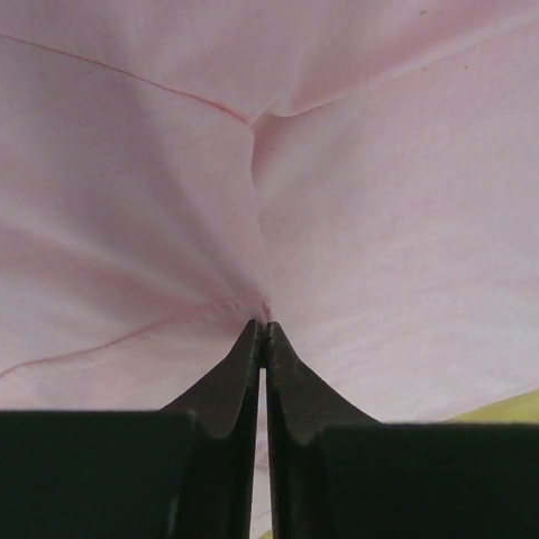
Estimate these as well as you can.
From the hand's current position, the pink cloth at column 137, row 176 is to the left.
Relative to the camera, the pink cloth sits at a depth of 13.0 cm.
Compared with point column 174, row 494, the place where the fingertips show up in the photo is higher.
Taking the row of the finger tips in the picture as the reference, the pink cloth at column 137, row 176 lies above it.
